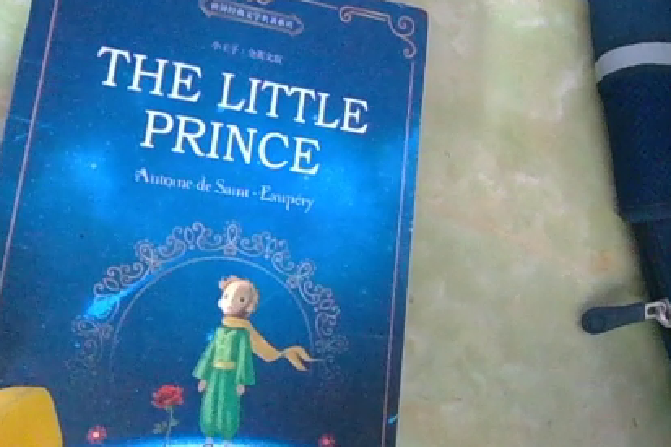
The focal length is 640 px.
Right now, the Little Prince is 14 cm from the gripper tips.
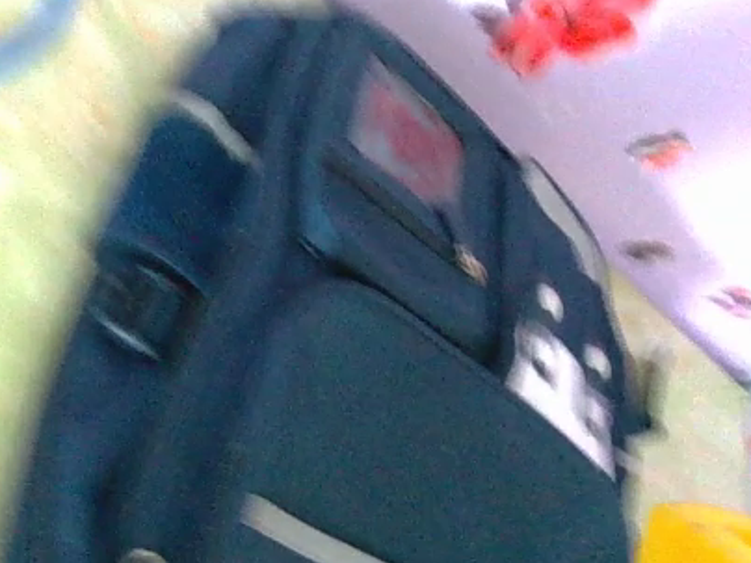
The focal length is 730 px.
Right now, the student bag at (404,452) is 20 cm from the gripper tips.
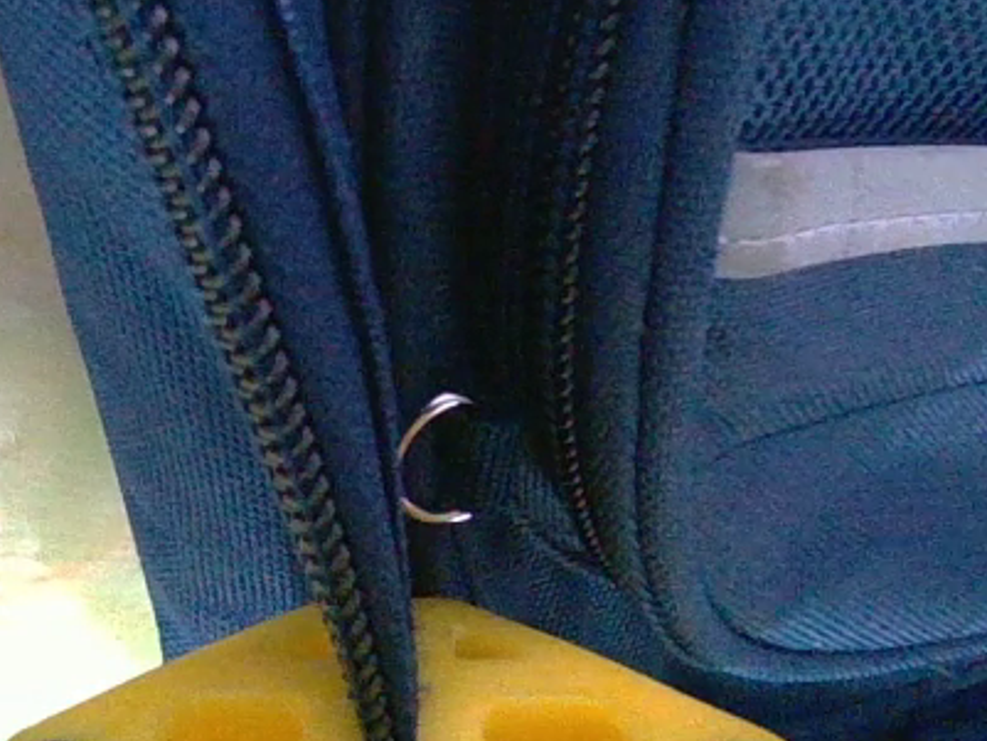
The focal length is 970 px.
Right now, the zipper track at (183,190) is 5 cm from the gripper tips.
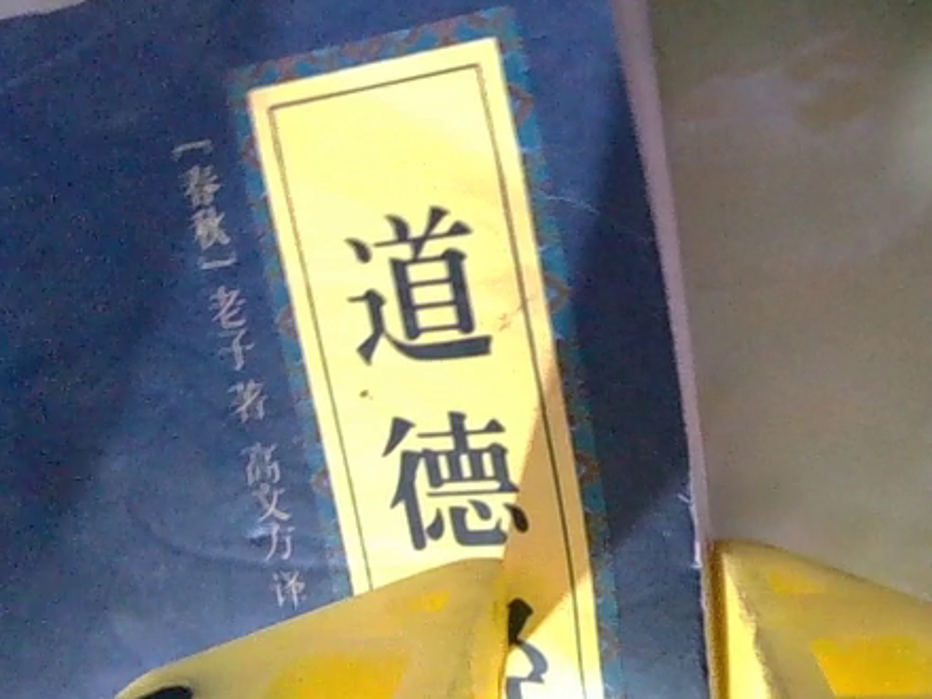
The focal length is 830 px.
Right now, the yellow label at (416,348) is 3 cm from the gripper tips.
